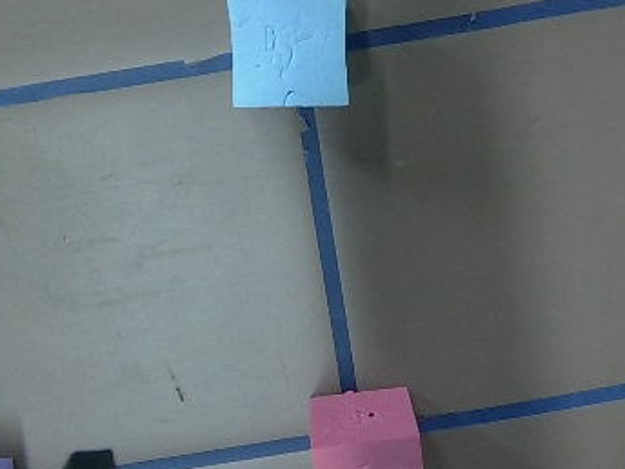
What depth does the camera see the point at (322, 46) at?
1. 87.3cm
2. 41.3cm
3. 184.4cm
2. 41.3cm
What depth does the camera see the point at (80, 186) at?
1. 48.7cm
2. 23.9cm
1. 48.7cm
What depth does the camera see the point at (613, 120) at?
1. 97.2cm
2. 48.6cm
2. 48.6cm
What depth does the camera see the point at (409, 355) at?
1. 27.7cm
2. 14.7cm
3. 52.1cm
3. 52.1cm
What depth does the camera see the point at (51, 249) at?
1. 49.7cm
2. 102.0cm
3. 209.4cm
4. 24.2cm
1. 49.7cm
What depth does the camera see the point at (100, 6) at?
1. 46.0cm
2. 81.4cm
1. 46.0cm
